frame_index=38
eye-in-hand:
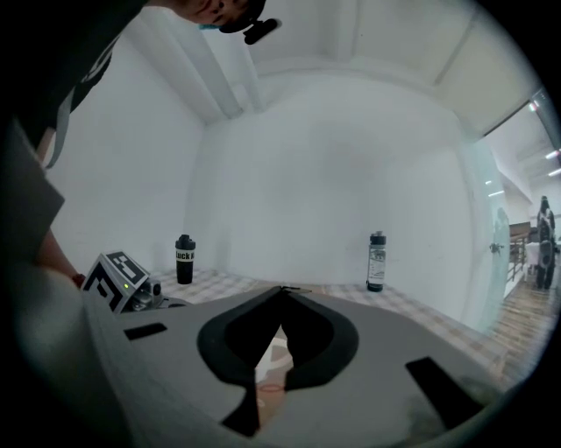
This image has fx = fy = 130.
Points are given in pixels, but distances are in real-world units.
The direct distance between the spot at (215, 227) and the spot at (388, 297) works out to 91.9 cm.
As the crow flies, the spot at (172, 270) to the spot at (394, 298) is 106.3 cm.
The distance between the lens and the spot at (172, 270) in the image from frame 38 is 58.9 cm.
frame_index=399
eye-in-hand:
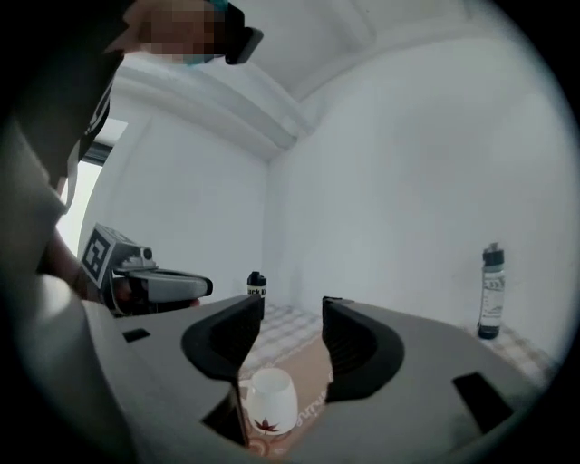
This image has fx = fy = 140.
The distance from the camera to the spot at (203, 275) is 66.9 cm.
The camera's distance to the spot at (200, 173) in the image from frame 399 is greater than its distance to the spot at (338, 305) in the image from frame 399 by 65.4 cm.
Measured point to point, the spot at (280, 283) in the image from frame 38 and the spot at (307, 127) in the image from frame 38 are 90.9 cm apart.
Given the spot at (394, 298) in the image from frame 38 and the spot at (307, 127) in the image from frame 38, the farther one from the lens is the spot at (307, 127) in the image from frame 38.
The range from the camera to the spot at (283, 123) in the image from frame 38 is 73.9 cm.
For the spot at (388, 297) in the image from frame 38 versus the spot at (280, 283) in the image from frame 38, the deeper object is the spot at (280, 283) in the image from frame 38.
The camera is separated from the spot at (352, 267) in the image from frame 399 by 52.1 cm.
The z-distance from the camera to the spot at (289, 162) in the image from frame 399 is 93.5 cm.
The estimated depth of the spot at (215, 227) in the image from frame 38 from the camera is 73.5 cm.
